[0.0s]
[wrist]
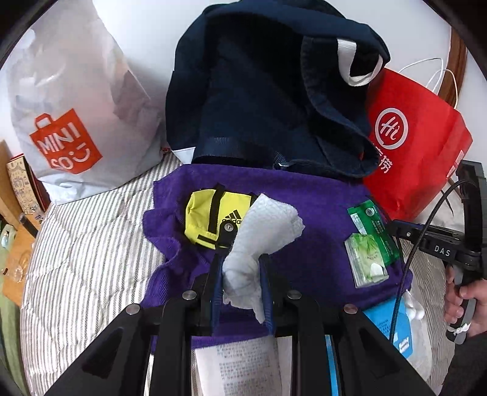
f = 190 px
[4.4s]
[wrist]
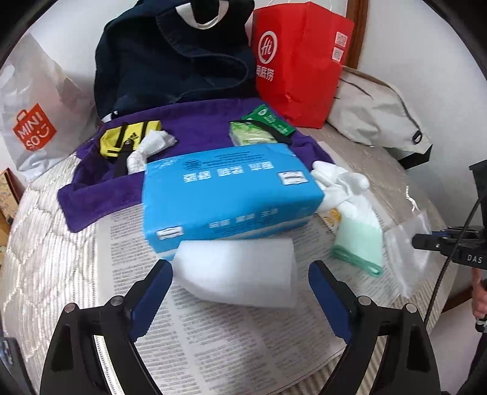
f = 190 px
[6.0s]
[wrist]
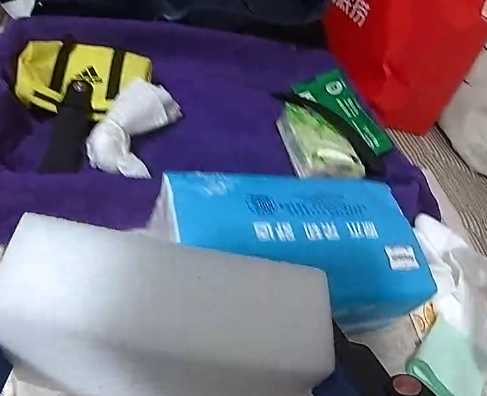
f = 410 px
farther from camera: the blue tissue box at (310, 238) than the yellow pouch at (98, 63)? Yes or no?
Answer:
no
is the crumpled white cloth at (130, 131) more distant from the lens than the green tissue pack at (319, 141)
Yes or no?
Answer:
no
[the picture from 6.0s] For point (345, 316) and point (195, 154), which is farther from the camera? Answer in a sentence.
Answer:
Looking at point (345, 316) and point (195, 154), the one further back is point (195, 154).
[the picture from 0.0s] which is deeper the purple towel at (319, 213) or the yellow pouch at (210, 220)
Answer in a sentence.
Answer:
Depth comparison of the purple towel at (319, 213) and the yellow pouch at (210, 220): the farther is the purple towel.
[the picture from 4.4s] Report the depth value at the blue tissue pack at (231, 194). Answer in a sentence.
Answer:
The blue tissue pack at (231, 194) appears at a camera distance of 143 mm.
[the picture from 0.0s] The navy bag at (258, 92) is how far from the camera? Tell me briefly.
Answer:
The depth of the navy bag at (258, 92) is 258 mm.
